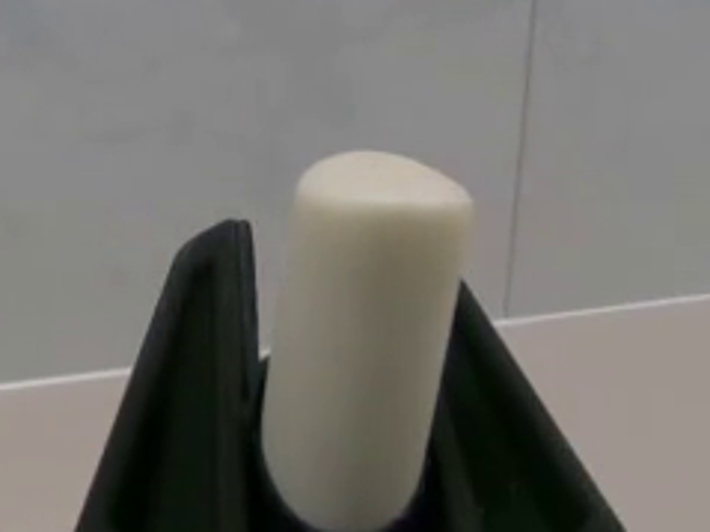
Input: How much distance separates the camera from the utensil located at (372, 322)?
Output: 3.0 in
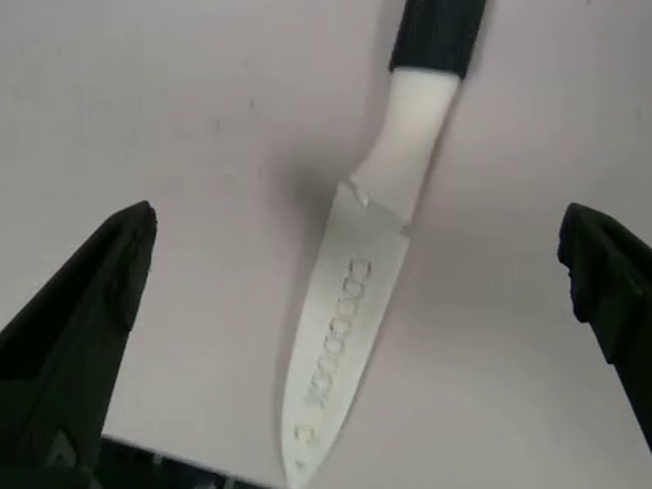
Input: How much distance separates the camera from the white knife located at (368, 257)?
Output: 7.0 in
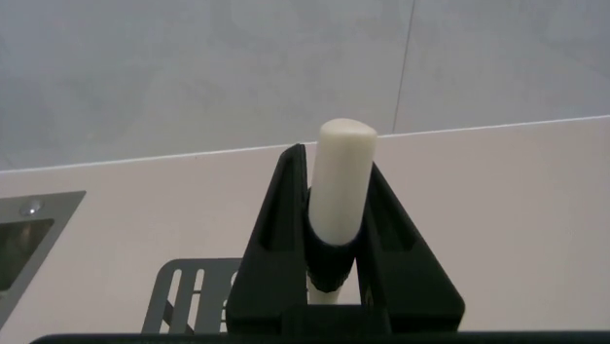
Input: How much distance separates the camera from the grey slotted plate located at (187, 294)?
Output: 14.9 in
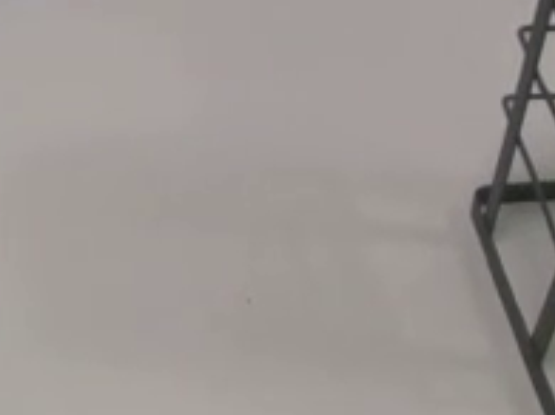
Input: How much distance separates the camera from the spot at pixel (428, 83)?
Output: 18.9 in
